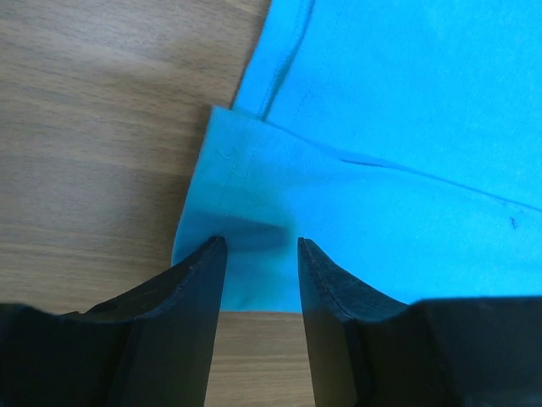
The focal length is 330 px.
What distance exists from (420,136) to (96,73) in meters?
0.142

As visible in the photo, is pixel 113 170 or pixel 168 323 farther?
pixel 113 170

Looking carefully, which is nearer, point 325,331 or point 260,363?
point 325,331

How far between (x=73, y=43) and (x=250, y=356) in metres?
0.163

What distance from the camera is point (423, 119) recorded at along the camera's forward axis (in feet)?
0.517

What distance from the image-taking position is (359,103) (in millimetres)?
147

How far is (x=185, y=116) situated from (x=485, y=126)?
14.9 centimetres

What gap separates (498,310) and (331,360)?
3.7cm

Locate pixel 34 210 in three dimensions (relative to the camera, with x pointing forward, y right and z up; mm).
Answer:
(127, -93, -1)

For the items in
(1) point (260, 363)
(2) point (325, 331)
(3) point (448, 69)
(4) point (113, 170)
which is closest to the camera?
(2) point (325, 331)

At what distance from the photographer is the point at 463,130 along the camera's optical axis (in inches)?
6.53

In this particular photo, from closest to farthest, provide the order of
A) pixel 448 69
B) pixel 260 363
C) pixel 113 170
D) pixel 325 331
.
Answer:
pixel 325 331 < pixel 113 170 < pixel 448 69 < pixel 260 363

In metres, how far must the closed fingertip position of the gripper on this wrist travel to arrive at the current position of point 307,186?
0.034

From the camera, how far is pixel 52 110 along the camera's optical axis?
118 mm

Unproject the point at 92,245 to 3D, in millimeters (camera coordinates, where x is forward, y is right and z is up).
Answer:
(138, -76, -16)

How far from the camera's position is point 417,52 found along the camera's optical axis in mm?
146

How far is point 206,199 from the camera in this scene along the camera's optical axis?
0.141 metres

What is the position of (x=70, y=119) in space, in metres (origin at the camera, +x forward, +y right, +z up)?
(0.120, -0.074, 0.032)

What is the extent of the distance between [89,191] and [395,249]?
15.2 cm

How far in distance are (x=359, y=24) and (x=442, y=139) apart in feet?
0.231

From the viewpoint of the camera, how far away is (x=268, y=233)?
0.505 feet

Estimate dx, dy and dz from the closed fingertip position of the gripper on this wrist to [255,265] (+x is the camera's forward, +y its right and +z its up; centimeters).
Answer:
(0.9, -0.3, -1.1)

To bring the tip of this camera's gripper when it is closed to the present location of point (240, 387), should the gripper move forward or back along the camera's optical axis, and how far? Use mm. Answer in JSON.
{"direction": "forward", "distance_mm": 37}

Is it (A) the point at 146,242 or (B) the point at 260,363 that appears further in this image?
(B) the point at 260,363

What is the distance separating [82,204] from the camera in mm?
131

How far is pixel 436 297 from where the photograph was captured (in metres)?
0.202

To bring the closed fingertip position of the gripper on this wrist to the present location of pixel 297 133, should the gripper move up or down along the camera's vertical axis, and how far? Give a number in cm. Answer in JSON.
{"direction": "up", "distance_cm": 4.9}
